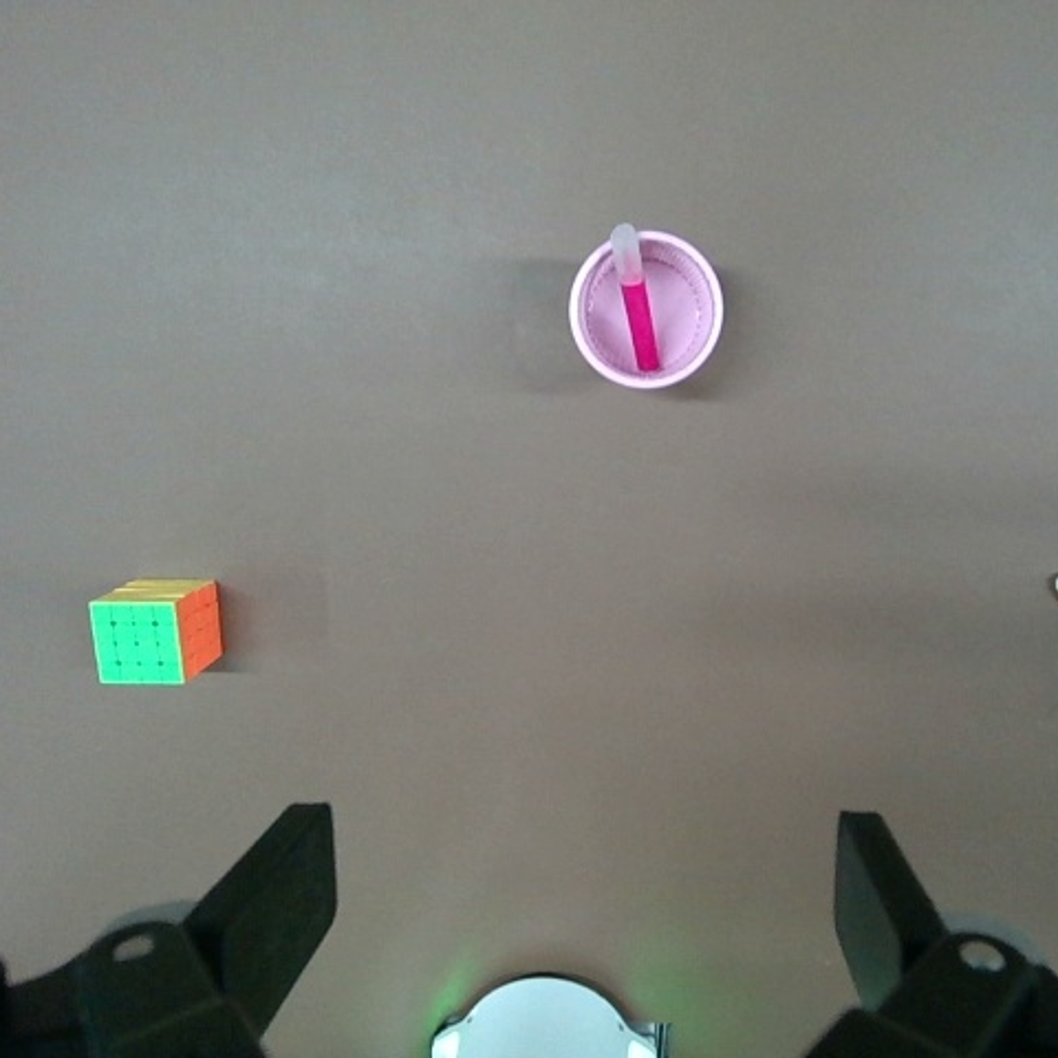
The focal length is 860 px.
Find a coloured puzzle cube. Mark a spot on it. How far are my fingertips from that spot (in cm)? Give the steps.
Where the fingertips would meet: pixel (585, 861), depth ≈ 16.4 cm
Coloured puzzle cube: pixel (155, 627), depth ≈ 58.1 cm
Ahead = object depth - fingertip depth = 58.1 - 16.4 = 41.7 cm
Right of the fingertips ≈ -32.0 cm
Down from the fingertips ≈ -0.1 cm
Distance = sqrt(ahead^2 + right^2 + down^2) = sqrt(41.7^2 + (-32.0)^2 + (-0.1)^2) = 52.6 cm
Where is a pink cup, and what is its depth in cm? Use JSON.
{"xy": [673, 296], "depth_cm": 58.0}
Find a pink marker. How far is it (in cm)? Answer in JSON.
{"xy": [624, 236], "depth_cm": 48.1}
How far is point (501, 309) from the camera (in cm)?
59.4
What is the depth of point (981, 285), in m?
0.592
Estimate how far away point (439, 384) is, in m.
0.605
